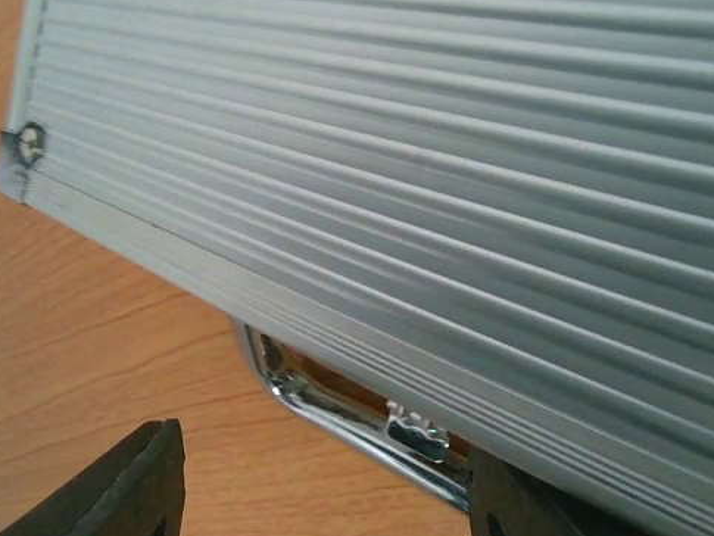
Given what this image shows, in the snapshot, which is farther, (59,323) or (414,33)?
(59,323)

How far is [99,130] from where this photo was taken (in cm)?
11.3

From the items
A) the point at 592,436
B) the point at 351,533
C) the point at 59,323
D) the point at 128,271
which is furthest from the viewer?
the point at 59,323

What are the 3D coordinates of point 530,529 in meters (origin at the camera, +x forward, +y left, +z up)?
(0.071, -0.021, -0.031)

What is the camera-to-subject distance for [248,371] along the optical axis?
0.568ft

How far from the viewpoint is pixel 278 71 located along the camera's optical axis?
8.8 cm

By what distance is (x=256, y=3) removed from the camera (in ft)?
0.30

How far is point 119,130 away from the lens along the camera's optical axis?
10.9 centimetres

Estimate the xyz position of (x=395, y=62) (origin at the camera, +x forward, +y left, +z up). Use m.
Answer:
(0.077, -0.005, 0.028)

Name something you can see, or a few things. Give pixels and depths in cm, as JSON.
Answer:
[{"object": "ribbed lid", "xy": [437, 120], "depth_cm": 7.4}]

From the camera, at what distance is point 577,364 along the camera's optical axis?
6.6 centimetres

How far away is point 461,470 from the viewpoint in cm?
12.9

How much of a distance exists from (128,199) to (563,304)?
80 mm

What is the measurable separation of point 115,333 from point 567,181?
0.18m

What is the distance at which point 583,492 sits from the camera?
67 millimetres

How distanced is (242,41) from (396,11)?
0.095 feet

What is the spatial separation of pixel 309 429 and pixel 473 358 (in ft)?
0.32

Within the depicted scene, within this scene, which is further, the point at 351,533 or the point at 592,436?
the point at 351,533
